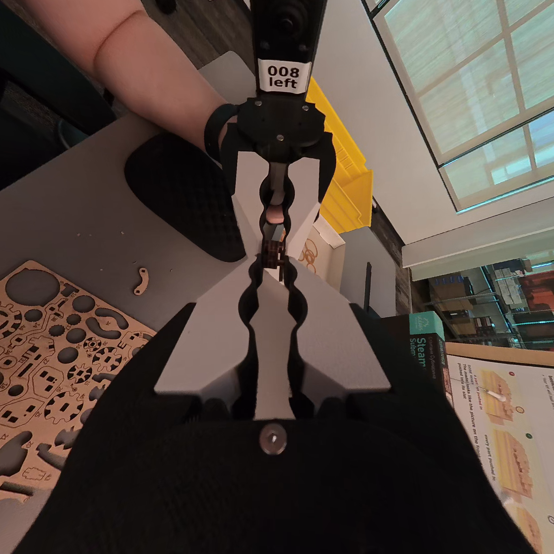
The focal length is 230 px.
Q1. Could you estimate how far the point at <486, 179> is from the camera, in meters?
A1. It's 2.600 meters away.

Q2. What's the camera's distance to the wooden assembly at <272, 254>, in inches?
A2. Around 5.7 inches.

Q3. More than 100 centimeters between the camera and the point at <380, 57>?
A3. yes

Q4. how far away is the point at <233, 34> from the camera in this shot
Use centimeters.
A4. Estimated at 180.7 centimeters.

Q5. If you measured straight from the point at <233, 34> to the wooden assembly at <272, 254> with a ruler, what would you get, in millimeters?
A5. They're about 2524 millimeters apart.

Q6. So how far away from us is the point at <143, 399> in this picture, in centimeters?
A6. Somewhere near 6.2 centimeters.

